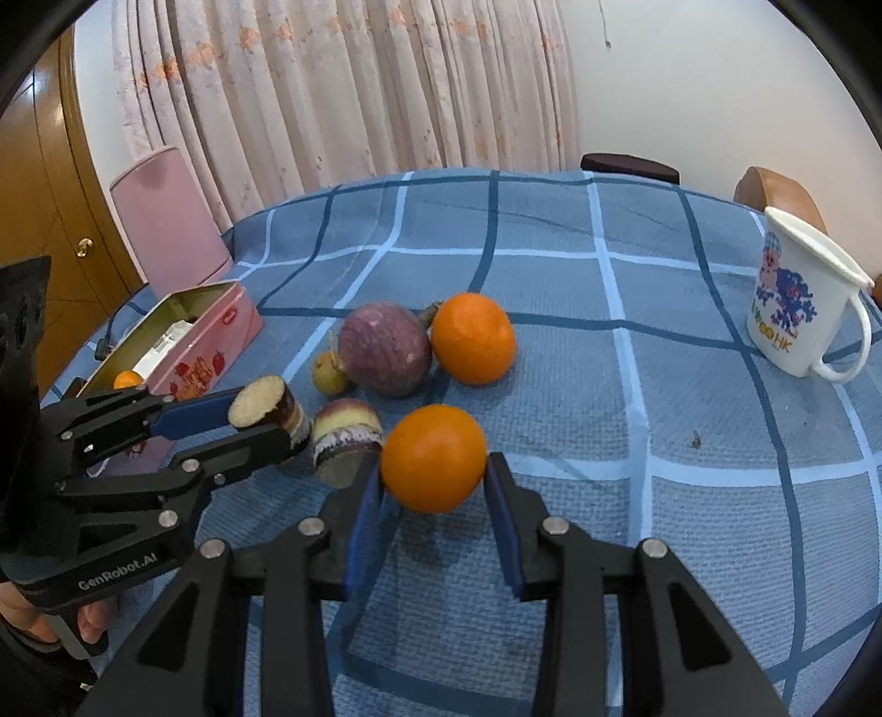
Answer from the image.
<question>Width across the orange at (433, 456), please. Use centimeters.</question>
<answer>3.7cm</answer>
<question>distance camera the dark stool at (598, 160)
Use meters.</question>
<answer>1.418m</answer>
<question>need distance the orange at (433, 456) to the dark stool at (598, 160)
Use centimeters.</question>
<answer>202.9cm</answer>
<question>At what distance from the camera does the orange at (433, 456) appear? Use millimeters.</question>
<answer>102mm</answer>
